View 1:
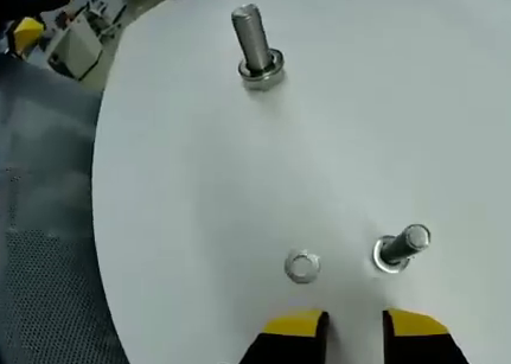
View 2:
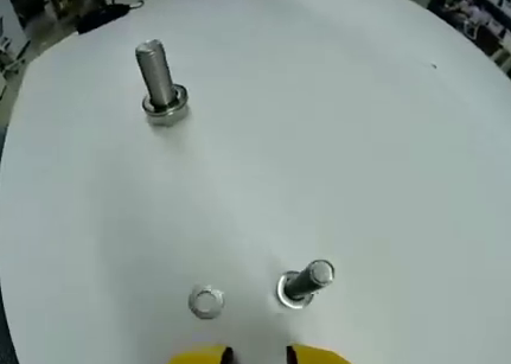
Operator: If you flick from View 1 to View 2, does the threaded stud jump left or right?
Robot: Left
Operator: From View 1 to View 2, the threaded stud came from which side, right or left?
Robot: Right
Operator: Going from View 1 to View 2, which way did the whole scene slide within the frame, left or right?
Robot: Left
